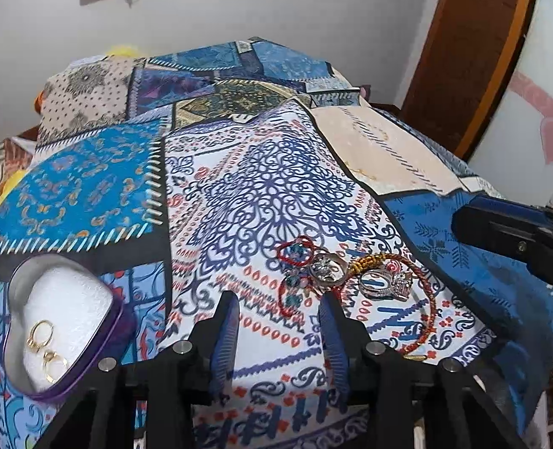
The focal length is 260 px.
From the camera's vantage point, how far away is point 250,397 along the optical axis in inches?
3.49

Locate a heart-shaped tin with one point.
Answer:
(22, 274)

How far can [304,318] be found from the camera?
4.73 inches

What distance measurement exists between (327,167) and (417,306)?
5.17 inches

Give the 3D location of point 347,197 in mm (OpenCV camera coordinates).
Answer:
(51, -20, 182)

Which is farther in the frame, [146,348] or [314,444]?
[146,348]

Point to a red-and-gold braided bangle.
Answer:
(427,300)

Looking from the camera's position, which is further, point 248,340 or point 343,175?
point 343,175

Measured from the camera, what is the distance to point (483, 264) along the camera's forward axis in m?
0.134

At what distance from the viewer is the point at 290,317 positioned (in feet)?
0.394

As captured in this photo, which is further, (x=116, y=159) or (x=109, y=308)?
(x=116, y=159)

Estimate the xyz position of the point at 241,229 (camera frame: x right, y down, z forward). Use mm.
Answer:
(-20, 3, 149)

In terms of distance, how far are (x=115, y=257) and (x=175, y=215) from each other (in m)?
0.062

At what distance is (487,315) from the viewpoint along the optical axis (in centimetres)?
10.1

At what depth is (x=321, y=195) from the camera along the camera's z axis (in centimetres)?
17.6

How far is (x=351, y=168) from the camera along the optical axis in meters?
0.220

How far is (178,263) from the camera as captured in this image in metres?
0.171

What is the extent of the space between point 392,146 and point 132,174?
11.89 inches

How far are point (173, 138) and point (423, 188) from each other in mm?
261
